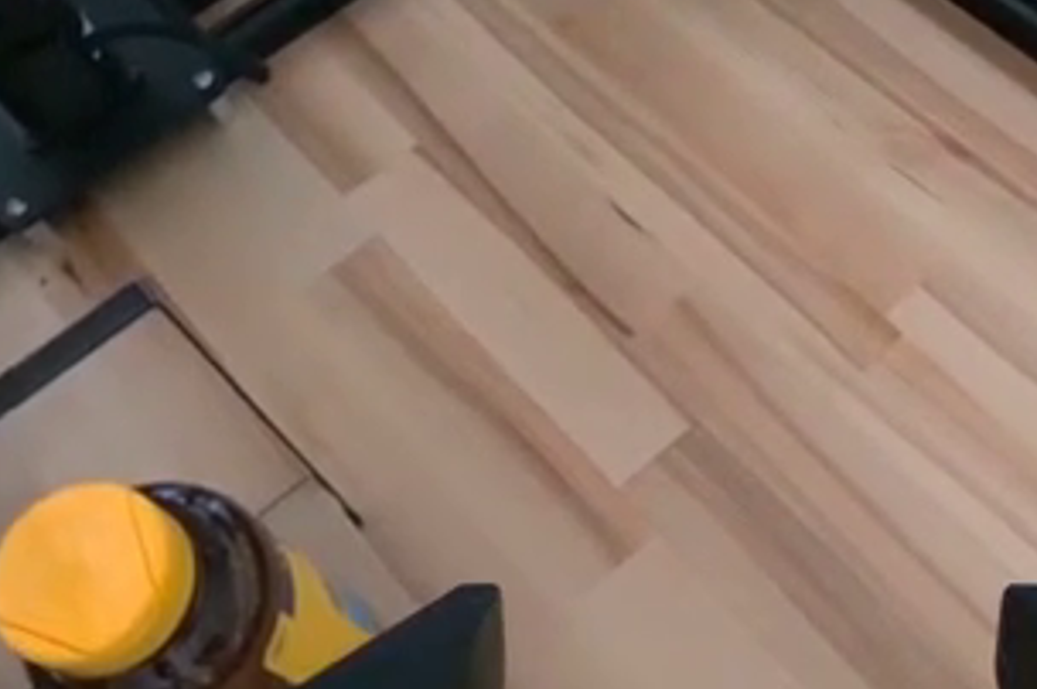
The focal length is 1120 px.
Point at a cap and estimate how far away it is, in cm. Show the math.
Location: (97, 567)
Endpoints: (90, 486), (90, 673)
Size in pixels = 673 - 486 = 187 px
Physical size ≈ 4.7 cm
Distance from the camera = focal length × physical size / size in pixels = 1120 × 4.7 / 187 = 28.1 cm
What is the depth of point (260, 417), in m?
0.496
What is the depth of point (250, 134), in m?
0.563
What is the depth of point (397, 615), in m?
0.415
